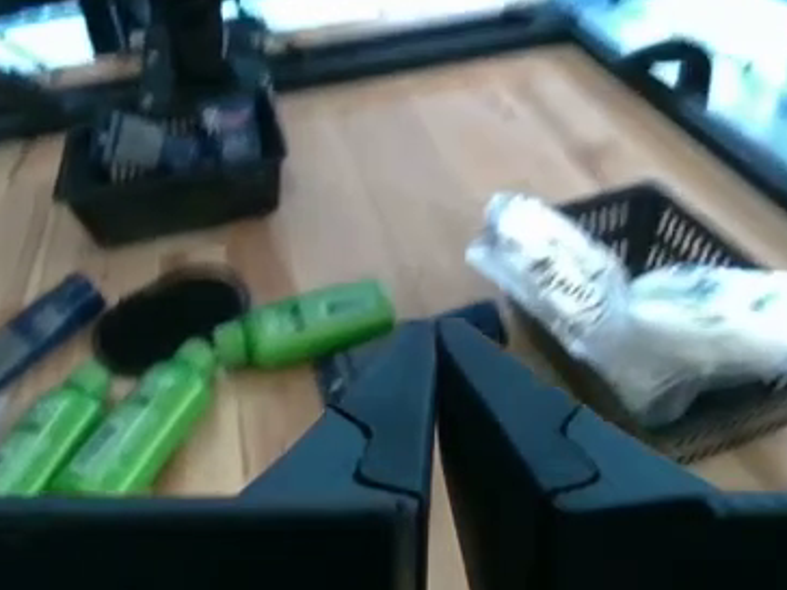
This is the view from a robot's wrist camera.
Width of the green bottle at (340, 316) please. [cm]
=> 3.5
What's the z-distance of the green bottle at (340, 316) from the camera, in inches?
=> 15.0
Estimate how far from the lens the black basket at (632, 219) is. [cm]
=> 40.7
